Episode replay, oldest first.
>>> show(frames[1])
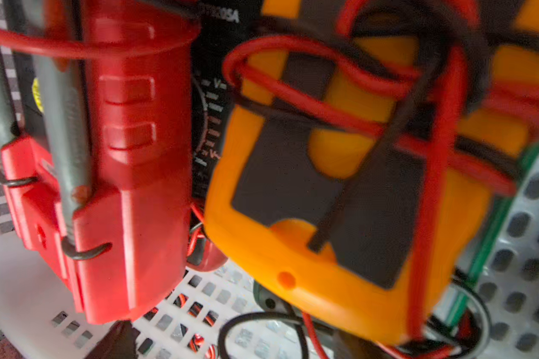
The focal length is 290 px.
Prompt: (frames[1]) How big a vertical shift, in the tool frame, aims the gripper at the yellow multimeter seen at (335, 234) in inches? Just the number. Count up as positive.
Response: +1.8

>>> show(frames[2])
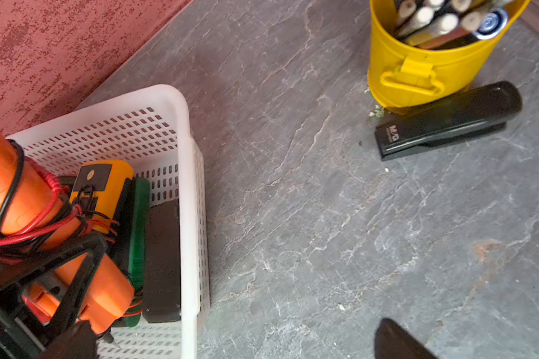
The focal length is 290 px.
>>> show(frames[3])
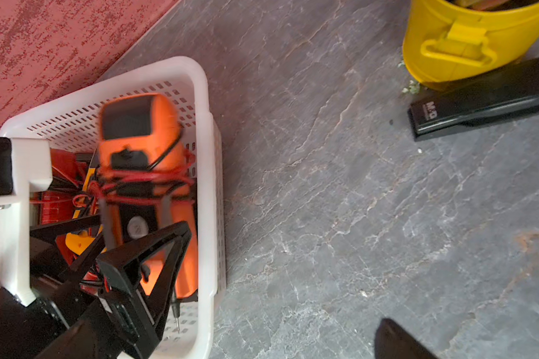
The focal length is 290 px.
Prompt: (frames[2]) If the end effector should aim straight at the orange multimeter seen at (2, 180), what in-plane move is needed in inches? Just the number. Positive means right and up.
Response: (-5.4, +0.3)

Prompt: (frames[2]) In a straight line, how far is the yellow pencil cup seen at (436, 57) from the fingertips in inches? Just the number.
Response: 8.1

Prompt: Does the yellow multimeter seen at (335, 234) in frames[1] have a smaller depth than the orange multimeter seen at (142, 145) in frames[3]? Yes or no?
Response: yes

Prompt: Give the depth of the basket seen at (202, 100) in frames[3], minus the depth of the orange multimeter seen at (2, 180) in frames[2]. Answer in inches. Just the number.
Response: 3.4

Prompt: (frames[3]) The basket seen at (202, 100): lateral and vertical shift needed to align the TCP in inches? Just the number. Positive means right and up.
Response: (-1.1, +1.1)

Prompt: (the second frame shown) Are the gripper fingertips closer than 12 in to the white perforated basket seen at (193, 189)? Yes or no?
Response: yes

